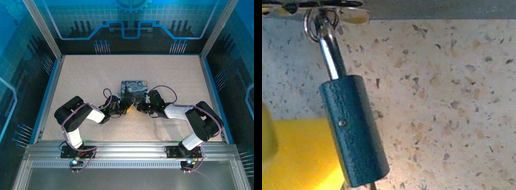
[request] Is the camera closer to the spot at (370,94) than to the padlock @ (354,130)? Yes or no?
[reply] no
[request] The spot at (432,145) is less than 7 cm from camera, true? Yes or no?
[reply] no
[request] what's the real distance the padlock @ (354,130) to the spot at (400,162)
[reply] 5.4 cm
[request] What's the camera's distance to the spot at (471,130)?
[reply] 11.3 cm
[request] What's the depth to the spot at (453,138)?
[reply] 11.7 cm
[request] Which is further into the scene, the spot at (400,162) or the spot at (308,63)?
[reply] the spot at (308,63)
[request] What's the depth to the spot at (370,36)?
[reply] 14.0 cm
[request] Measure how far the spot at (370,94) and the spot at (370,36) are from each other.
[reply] 2.1 cm
